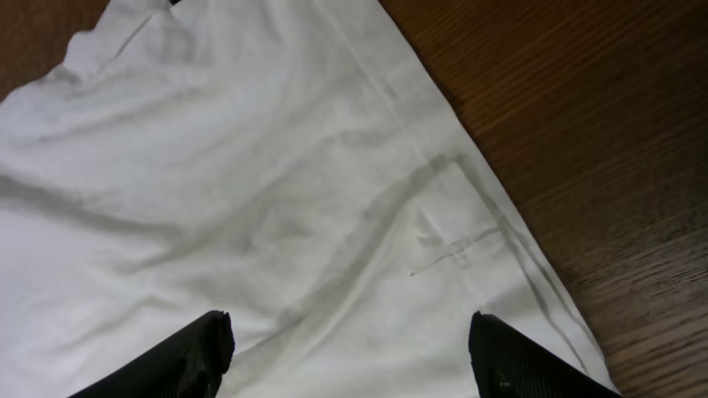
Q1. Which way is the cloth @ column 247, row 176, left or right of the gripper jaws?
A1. Left, judging by the image.

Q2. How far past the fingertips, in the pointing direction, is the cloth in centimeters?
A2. Looks like 11.4 centimeters.

